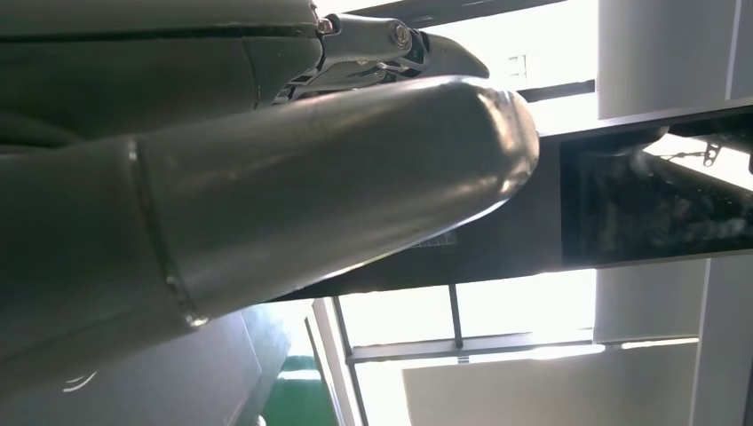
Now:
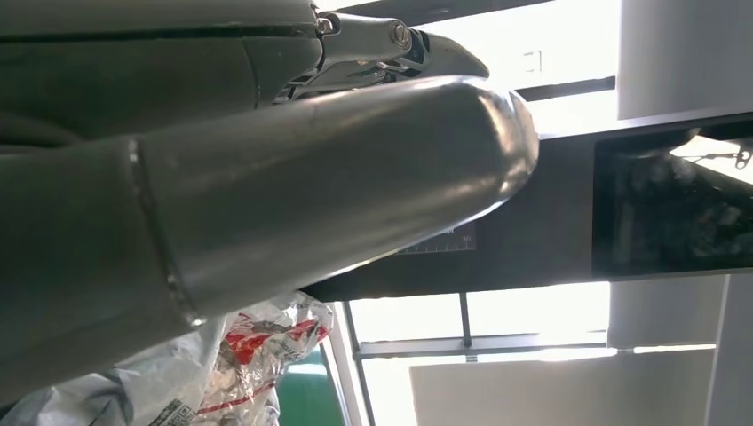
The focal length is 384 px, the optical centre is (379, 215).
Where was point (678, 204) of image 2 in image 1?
[637, 198]
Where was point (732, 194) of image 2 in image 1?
[682, 188]
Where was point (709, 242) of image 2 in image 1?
[665, 232]
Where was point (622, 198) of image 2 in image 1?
[587, 193]
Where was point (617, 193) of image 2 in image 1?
[583, 188]
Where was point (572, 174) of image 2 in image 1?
[542, 172]
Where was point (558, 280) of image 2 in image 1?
[533, 270]
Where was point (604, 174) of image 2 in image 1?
[570, 172]
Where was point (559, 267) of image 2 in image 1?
[534, 258]
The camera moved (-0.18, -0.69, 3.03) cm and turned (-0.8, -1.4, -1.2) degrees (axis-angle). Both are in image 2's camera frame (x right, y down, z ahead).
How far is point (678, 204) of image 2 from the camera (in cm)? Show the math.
Same point in image 1: (637, 198)
Lens distortion: small
With the camera's turn undone = (637, 198) rotated by (0.8, 1.4, 1.2) degrees = (651, 198)
Disparity in x = 651 - 678 = -27 px
Pixels from centre = 651 - 379 = 272 px
Depth = (focal length * move right - pixels from centre * move ahead) / disparity = (384 * (-0.18) - 272 * 3.03) / (-27) = (-69.12 - 824.16) / (-27) = -893.28 / (-27) = 33.1 cm
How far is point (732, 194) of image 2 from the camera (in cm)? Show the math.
Same point in image 1: (682, 188)
Lens distortion: small
With the camera's turn undone = (682, 188) rotated by (0.8, 1.4, 1.2) degrees = (698, 189)
Disparity in x = 698 - 732 = -34 px
Pixels from centre = 698 - 379 = 319 px
Depth = (focal length * move right - pixels from centre * move ahead) / disparity = (384 * (-0.18) - 319 * 3.03) / (-34) = (-69.12 - 966.57) / (-34) = -1035.69 / (-34) = 30.5 cm
